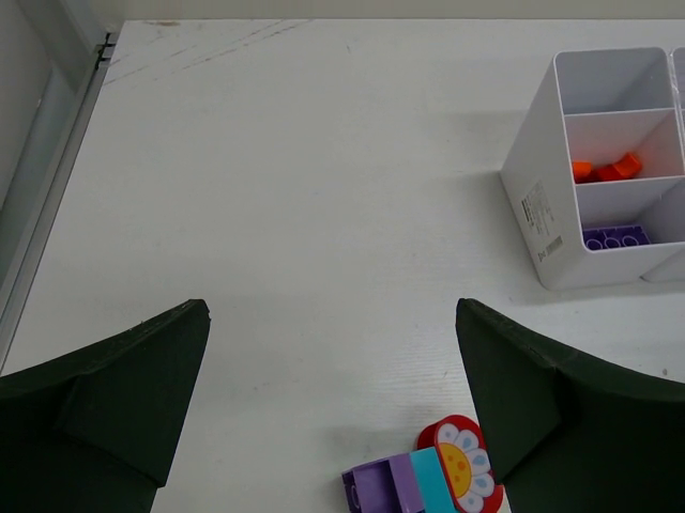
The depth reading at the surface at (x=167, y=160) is 43 centimeters.
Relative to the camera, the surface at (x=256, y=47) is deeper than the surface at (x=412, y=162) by 8 centimeters.
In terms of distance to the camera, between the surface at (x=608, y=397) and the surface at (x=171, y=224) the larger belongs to the surface at (x=171, y=224).
